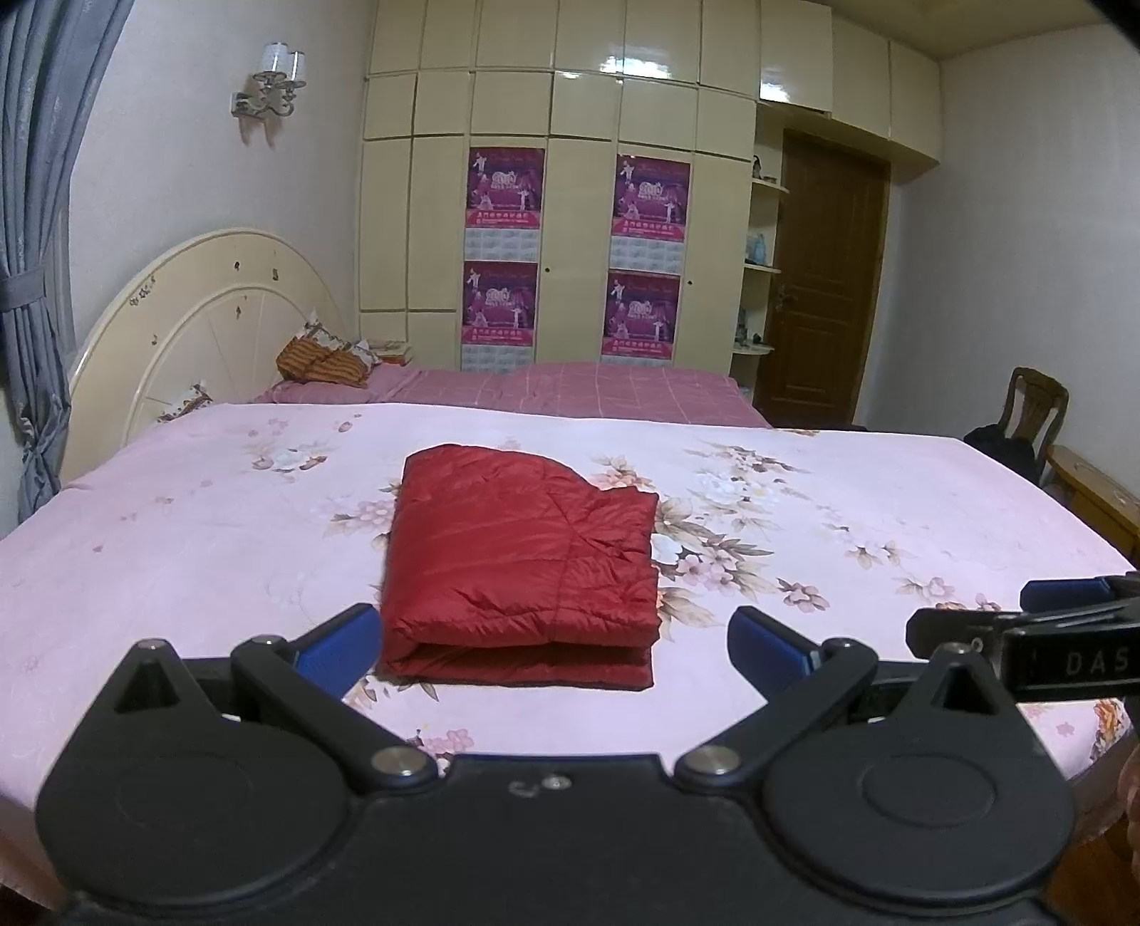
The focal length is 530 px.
**Question:** Width across the jacket, please.
**Answer:** 0.22 meters.

**Question:** closer one? the door / the glossy wardrobe
**Answer:** The glossy wardrobe.

**Question:** the depth at the jacket?
**Answer:** 0.38 meters.

